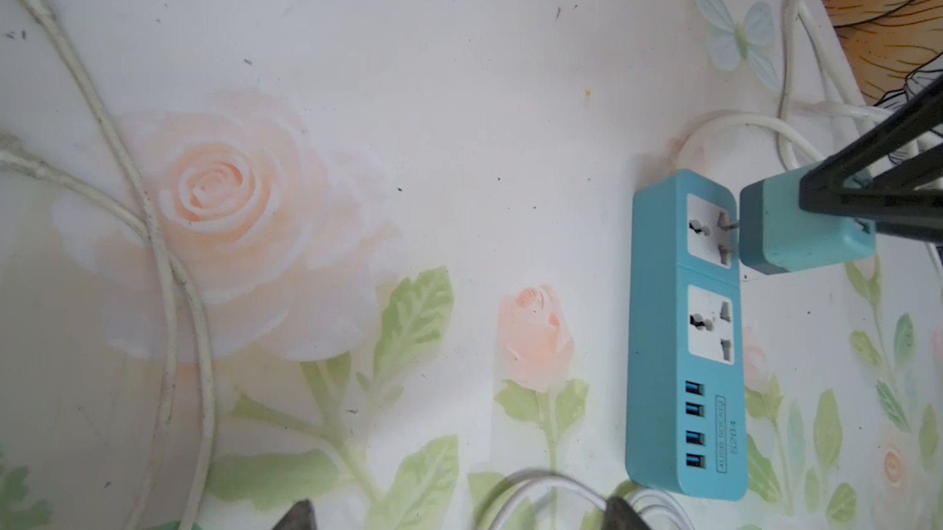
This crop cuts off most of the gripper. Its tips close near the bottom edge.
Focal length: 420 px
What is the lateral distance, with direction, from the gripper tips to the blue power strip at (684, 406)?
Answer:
0.105 m to the right.
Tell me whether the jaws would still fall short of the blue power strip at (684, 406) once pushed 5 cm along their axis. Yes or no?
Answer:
Yes.
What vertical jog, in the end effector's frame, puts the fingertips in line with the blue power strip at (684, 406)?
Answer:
0.048 m down.
